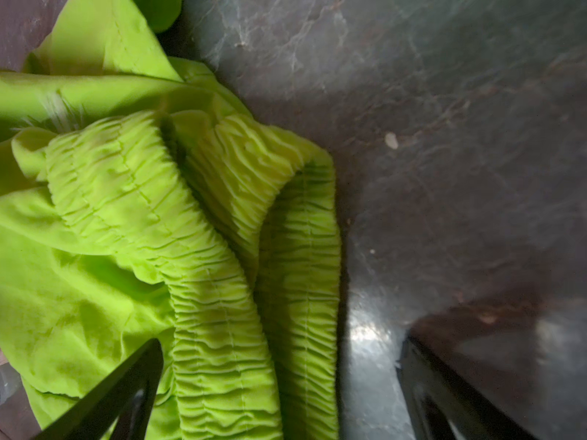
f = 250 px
Q1. Tell me the distance between the camera and the surface at 363,368. [centimetres] Leave out the unit.
A1. 11.0

Q2. How much distance separates the camera from the surface at 438,211 in centimetres? Leave out the unit.
A2. 8.9

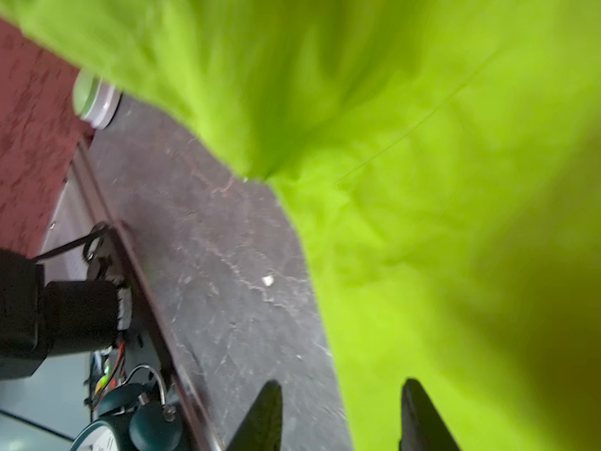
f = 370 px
Q3. Tell me the distance between the camera and the surface at 442,444. [centimetres] Leave out the unit.
A3. 7.2

Q4. How much distance separates the camera from the surface at 22,282 in centimetres? Leave out the unit.
A4. 31.3

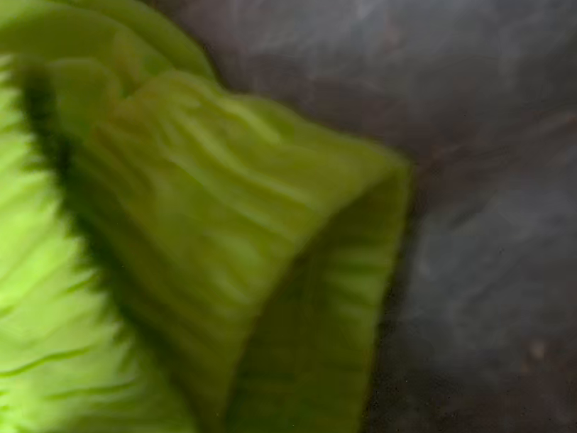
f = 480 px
Q5. Tell me the distance between the camera and the surface at 211,65. [centimetres] Leave out the unit.
A5. 10.5

Q6. How much distance separates the camera from the surface at 531,184 in centimetres? Leave out the unit.
A6. 8.1

